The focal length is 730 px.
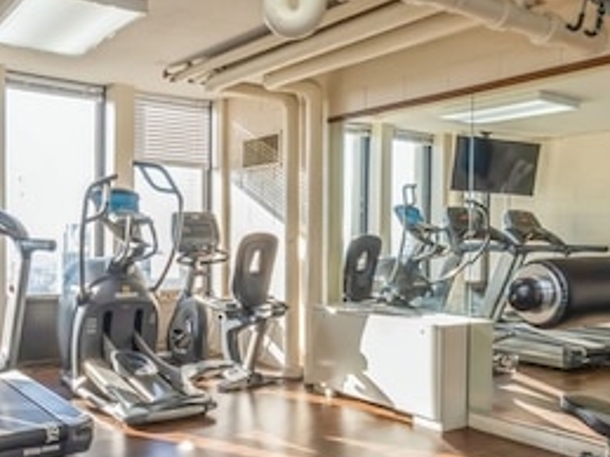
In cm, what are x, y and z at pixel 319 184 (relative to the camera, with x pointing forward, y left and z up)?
(596, -12, 36)

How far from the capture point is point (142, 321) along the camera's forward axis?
221 inches

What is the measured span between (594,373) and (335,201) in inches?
96.9

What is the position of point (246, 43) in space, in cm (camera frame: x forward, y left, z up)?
(519, 42, 134)

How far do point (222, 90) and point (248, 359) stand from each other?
2.20 metres

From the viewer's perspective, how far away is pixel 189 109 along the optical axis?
7.32 meters

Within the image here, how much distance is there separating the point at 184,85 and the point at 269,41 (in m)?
2.19

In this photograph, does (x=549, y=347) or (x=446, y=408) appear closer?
(x=446, y=408)

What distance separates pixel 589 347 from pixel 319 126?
2825 mm

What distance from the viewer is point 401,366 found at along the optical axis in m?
4.83

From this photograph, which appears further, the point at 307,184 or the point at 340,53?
the point at 307,184

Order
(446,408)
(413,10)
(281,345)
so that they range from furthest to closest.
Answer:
(281,345)
(446,408)
(413,10)

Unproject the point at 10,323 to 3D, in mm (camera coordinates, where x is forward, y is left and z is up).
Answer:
(5227, 2081, -669)

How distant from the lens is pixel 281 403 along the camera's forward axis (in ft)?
17.2

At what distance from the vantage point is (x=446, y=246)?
549 cm

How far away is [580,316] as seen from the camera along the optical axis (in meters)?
1.28

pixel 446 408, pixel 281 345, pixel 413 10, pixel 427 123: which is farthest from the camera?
pixel 281 345

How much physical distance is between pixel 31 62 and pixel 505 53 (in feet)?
12.6

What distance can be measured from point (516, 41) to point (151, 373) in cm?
329

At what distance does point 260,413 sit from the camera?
195 inches

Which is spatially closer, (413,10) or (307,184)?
(413,10)

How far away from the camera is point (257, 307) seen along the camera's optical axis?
5851mm

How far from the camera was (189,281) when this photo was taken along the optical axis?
6.09 metres
